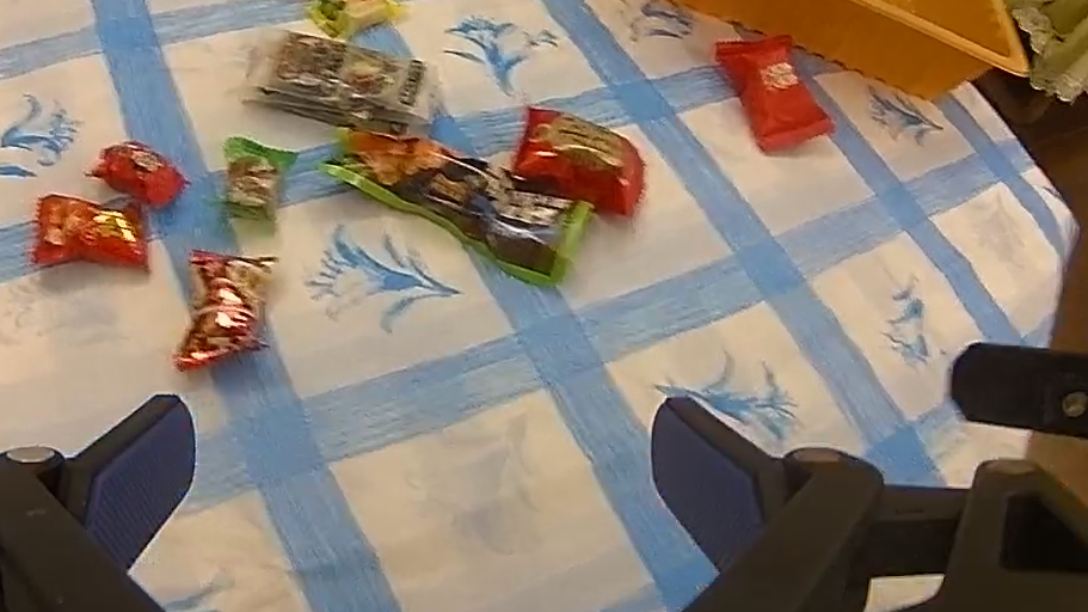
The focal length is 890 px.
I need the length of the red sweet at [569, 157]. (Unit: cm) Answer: 5.7 centimeters
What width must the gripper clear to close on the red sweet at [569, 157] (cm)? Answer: 3.4 centimeters
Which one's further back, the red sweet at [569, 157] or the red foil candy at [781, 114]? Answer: The red foil candy
